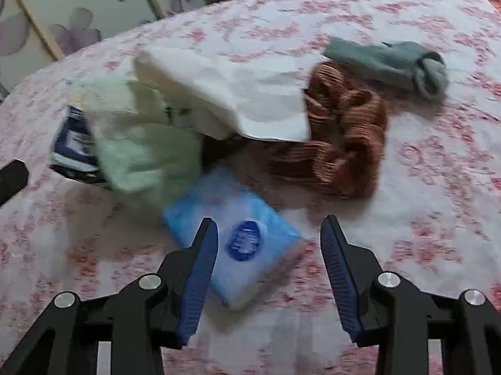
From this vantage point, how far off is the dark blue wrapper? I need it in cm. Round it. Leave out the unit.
16
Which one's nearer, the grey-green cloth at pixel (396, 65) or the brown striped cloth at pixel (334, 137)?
brown striped cloth
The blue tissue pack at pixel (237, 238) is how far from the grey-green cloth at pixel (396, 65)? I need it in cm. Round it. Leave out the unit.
16
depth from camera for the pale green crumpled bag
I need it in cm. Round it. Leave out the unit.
16
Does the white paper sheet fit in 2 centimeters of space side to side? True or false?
false
